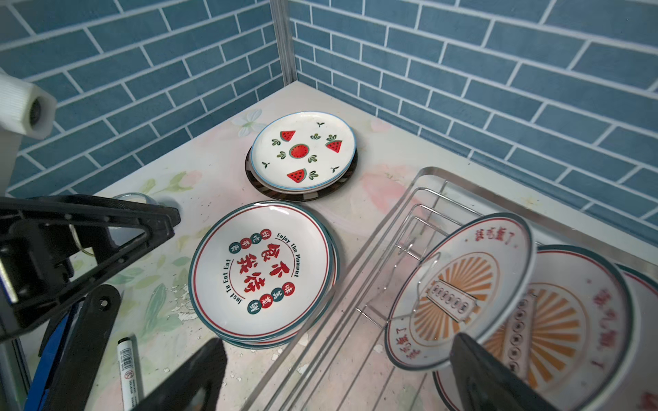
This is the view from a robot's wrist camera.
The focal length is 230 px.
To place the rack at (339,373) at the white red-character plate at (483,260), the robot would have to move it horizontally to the right in the image.
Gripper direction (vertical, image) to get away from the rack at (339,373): up.
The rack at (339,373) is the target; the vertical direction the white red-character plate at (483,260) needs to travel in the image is down.
